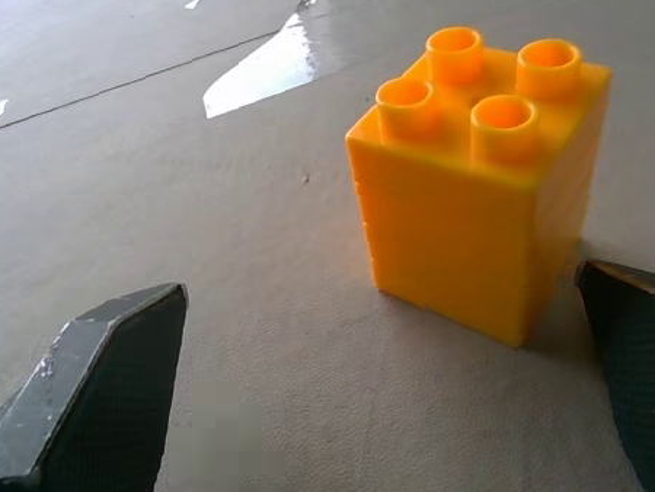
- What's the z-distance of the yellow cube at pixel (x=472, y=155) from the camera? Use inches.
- ~3.1 inches
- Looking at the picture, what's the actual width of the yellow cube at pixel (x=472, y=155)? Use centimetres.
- ~3.9 centimetres
